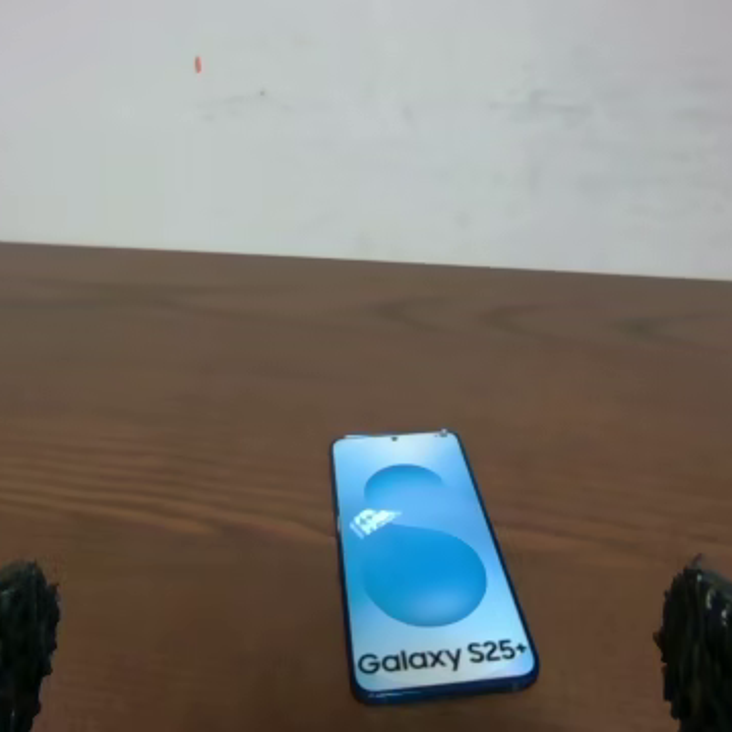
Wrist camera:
How far off is the phone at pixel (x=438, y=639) from the hand's fingertips?
(A) 11.5 cm (B) 19.5 cm
Answer: B
